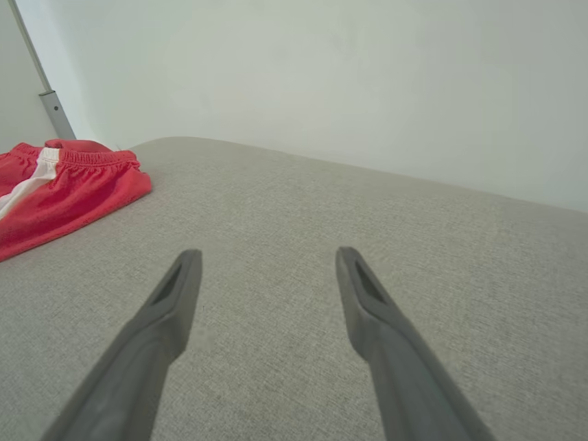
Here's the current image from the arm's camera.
garment in frame ... yes
the spot at pixel [284, 138] z-depth (inches) ... 26.3
